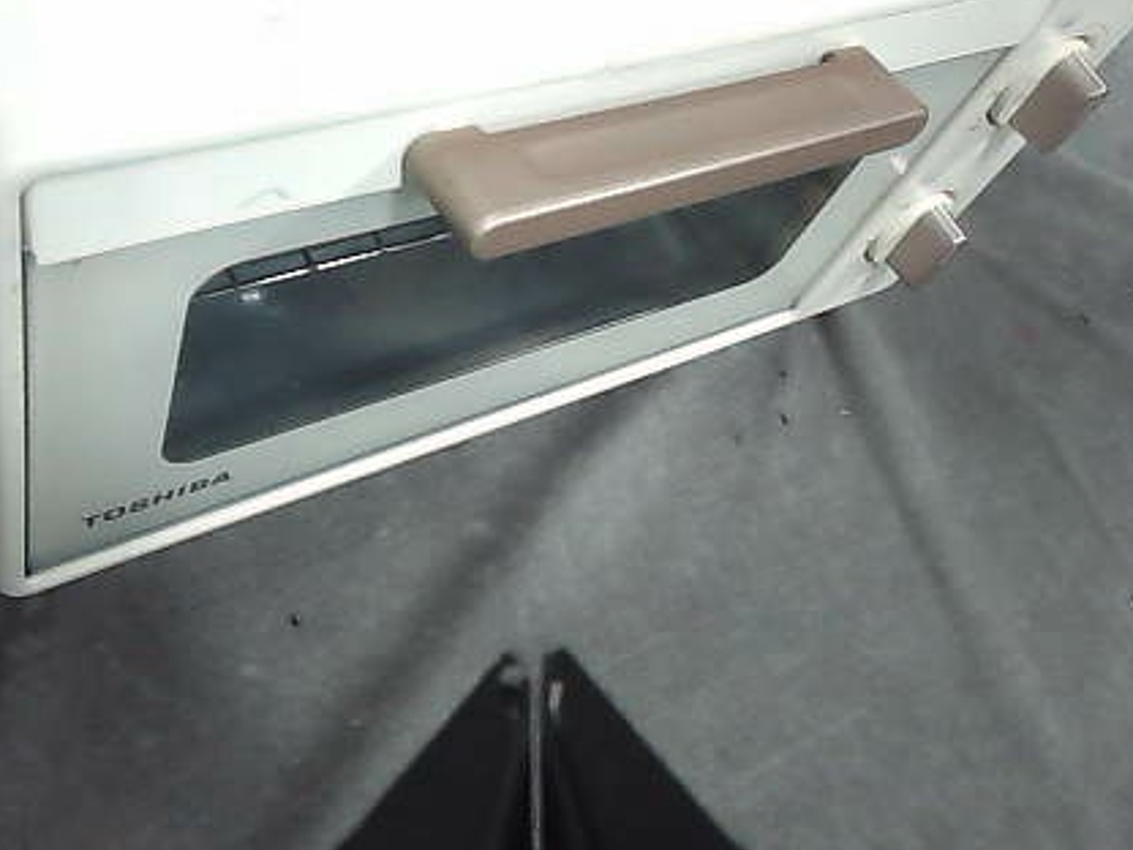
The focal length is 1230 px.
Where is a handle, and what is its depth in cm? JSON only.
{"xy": [537, 186], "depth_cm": 24.9}
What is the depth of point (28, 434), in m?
0.273
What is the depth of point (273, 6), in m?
0.233
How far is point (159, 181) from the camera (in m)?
0.220
